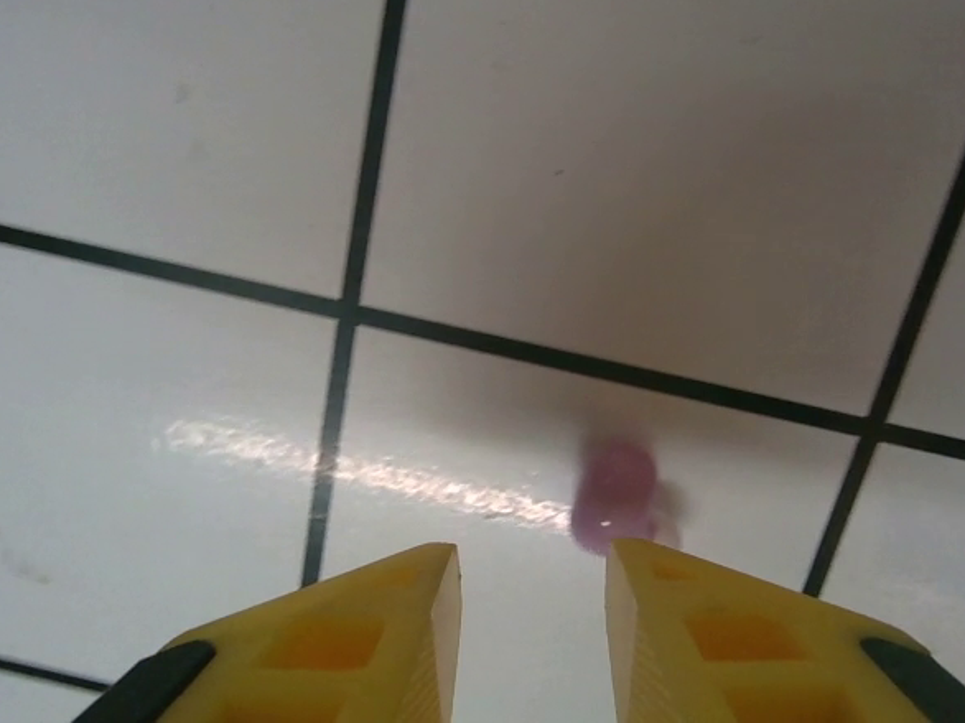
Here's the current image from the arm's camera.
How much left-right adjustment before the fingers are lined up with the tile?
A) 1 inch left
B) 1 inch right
B
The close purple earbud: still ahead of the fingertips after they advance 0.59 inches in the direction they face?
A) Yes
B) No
A
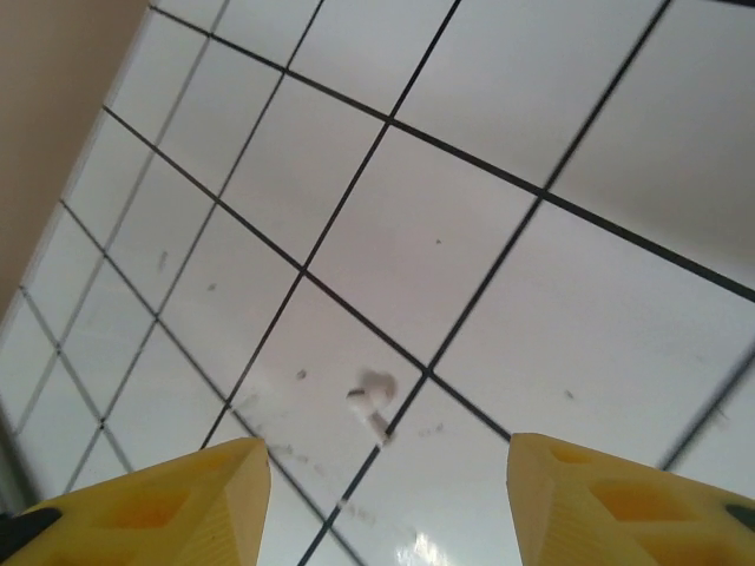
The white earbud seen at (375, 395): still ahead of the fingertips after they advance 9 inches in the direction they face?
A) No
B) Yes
A
